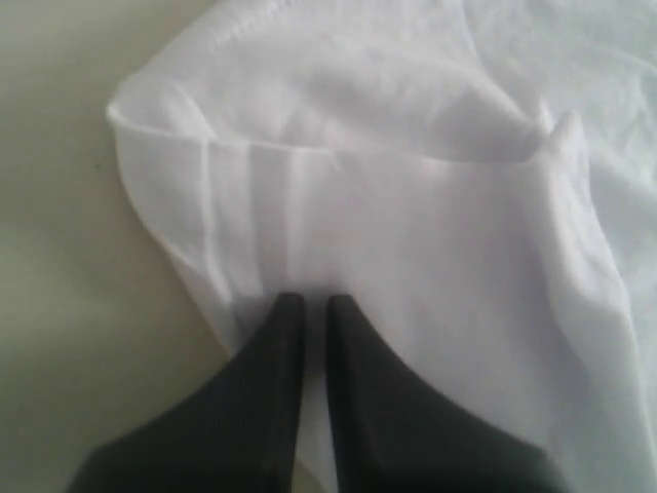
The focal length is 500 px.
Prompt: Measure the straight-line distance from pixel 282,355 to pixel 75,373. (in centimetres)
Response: Around 5.0 centimetres.

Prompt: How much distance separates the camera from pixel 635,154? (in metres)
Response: Around 0.161 metres.

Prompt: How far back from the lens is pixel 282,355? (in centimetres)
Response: Around 8.7 centimetres.

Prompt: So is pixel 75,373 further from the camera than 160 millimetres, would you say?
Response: No.

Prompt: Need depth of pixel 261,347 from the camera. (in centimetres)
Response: Around 9.0 centimetres.

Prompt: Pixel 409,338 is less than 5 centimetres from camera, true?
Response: No.

